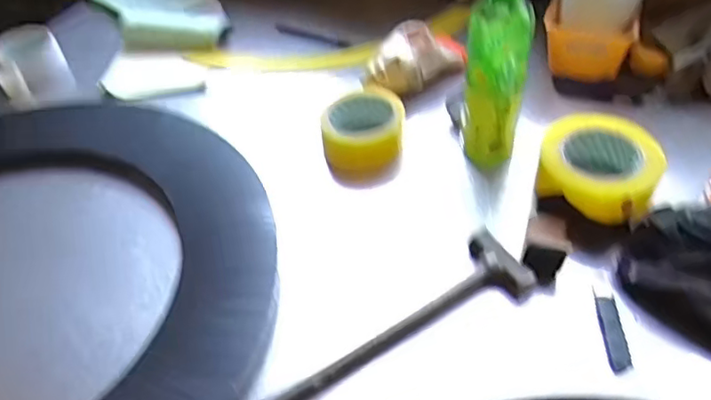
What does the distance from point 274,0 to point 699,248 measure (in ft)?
2.489

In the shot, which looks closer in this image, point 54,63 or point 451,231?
point 451,231

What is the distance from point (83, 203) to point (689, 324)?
2.070 feet

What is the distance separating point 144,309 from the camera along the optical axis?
1.895ft

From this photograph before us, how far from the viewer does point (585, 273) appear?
581 millimetres

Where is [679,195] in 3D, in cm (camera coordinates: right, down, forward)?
(39.4, -0.6, 74.9)

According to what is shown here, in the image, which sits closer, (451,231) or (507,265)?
(507,265)

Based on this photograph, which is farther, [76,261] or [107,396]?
[76,261]

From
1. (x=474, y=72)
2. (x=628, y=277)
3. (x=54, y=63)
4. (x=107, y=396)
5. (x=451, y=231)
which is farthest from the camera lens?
(x=54, y=63)

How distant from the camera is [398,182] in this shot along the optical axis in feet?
2.468

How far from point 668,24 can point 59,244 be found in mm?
780

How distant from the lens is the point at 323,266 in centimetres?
73.3

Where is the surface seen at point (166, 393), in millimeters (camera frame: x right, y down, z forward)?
(-154, 158, 501)

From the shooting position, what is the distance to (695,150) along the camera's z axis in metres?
0.724

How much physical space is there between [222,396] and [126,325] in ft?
0.439

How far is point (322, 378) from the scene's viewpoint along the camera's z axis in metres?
0.508

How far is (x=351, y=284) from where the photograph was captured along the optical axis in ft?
2.377

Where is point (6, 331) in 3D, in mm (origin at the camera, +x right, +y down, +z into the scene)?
(-328, 123, 578)

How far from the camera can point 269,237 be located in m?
0.597

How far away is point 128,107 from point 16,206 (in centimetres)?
18.8

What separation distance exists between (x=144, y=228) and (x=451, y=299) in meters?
0.333

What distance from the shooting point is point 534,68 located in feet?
2.634

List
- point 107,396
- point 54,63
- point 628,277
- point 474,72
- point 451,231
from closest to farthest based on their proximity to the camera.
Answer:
point 107,396 < point 628,277 < point 474,72 < point 451,231 < point 54,63
